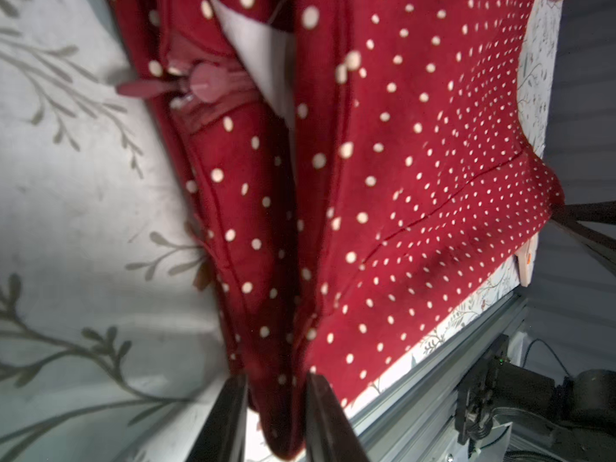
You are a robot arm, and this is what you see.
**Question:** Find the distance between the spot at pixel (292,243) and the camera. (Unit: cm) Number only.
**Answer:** 10.5

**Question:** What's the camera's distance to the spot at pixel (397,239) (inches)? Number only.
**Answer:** 6.3

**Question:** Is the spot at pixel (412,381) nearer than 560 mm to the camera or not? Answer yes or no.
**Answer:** yes

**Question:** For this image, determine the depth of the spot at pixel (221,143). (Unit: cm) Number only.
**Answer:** 8.2

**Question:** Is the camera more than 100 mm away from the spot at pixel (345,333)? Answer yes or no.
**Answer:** yes

